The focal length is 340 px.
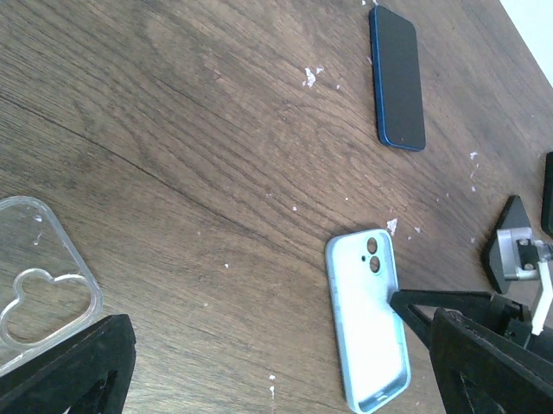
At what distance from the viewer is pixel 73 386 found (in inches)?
2.71

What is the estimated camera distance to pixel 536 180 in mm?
554

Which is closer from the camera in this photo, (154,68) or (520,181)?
(154,68)

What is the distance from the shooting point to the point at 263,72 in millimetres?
265

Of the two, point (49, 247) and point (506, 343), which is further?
point (49, 247)

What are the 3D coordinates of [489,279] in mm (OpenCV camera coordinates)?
(276, 91, 441)

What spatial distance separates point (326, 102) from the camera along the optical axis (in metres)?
0.300

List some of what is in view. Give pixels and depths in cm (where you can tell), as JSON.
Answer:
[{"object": "blue-edged phone", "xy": [397, 78], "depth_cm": 34.7}, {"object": "clear case", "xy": [38, 276]}]

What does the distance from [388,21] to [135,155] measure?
294 mm

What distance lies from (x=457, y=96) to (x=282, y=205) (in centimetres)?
31.4

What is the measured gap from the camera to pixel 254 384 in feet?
0.795

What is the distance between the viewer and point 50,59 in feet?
0.609

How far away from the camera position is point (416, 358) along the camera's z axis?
347 millimetres

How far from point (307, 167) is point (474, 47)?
36.5cm

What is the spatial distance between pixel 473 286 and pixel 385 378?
0.621 feet

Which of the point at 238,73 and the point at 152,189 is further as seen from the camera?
the point at 238,73

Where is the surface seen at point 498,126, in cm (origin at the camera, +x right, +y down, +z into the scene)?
(31.9, -12.3, 49.0)

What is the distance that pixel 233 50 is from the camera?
25.1 cm
